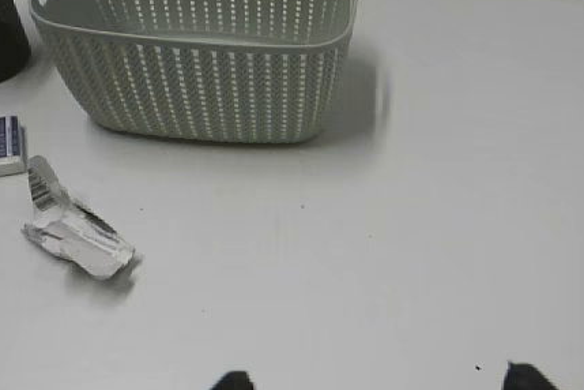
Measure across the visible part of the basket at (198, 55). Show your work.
Physical size ≈ 18.3 cm
Edge pixels: (55, 62), (342, 62)
Size in pixels = 342 − 55 = 287 px
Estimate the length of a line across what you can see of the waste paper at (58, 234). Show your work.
Physical size ≈ 3.6 cm
Edge pixels: (43, 250), (86, 207)
Size in pixels = √((86 − 43)² + (250 − 207)²) = 61 px
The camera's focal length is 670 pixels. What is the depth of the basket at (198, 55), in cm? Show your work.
Distance = focal length × physical size ÷ size in pixels = 670 × 18.3 ÷ 287 = 42.7 cm
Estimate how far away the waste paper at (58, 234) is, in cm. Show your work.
Distance = focal length × physical size ÷ size in pixels = 670 × 3.6 ÷ 61 = 39.5 cm
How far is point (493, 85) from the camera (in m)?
0.56
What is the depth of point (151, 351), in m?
0.38
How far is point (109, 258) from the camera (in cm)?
40.7
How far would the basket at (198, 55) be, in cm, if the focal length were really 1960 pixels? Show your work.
Distance = focal length × physical size ÷ size in pixels = 1960 × 18.3 ÷ 287 = 125.0 cm
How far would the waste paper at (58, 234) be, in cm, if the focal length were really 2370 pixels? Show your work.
Distance = focal length × physical size ÷ size in pixels = 2370 × 3.6 ÷ 61 = 139.9 cm
